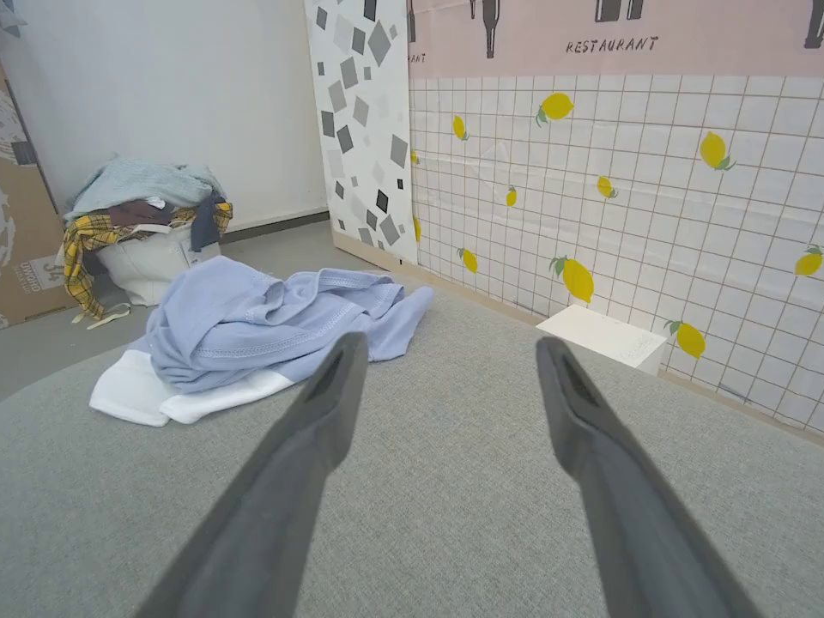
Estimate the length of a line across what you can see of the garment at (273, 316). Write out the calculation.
Real size ≈ 29.2 cm
Opposite edges: (106, 371), (391, 279)
Size in the image = √((391 − 106)² + (371 − 279)²) = 299 px
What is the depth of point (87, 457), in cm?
31.7
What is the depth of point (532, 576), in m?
0.224
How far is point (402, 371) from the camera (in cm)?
39.3
